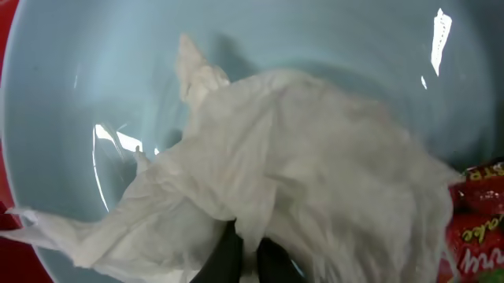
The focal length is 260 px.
how much left or right till im lined up with the pale blue bowl at pixel 79,93
(in cm) Answer: Centering the tool tip on the pale blue bowl at pixel 79,93 calls for a sideways translation of 6.6 cm to the left.
Which way is the snack wrapper at pixel 476,212 from the gripper, left or right? Answer: The snack wrapper at pixel 476,212 is positioned to the gripper's right.
How far must the end effector move forward until its tips are level with the pale blue bowl at pixel 79,93? (in cm) Answer: The approach-axis offset between the TCP and the pale blue bowl at pixel 79,93 is 2.5 cm.
